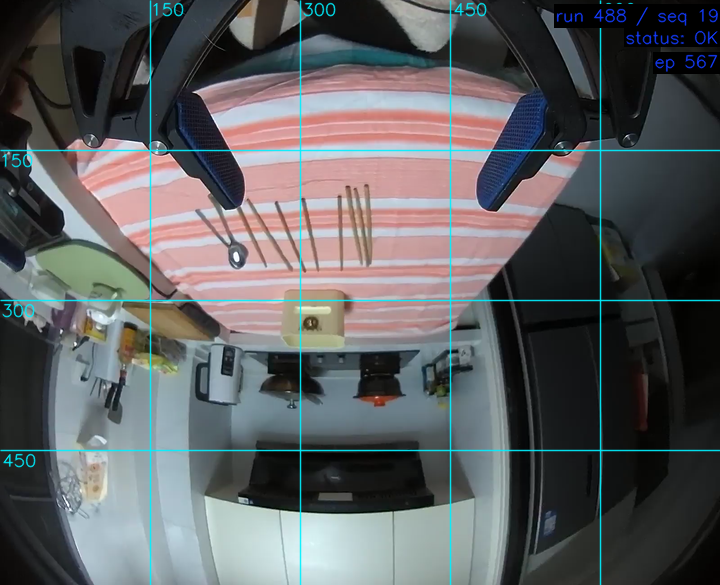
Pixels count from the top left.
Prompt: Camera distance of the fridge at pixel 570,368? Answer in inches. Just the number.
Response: 35.1

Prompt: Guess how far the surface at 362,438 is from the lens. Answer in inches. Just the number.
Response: 51.9

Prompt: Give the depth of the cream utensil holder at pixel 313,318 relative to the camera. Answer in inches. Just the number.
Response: 25.8

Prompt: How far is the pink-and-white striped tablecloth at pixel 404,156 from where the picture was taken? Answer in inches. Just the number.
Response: 13.3

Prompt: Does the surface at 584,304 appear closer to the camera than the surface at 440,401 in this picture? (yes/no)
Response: Yes

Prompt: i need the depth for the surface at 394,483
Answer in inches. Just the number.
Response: 42.2

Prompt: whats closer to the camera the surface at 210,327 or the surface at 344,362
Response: surface at 210,327

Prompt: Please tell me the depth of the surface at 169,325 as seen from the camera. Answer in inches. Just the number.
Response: 28.5

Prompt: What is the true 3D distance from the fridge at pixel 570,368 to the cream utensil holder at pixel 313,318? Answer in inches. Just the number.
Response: 41.7

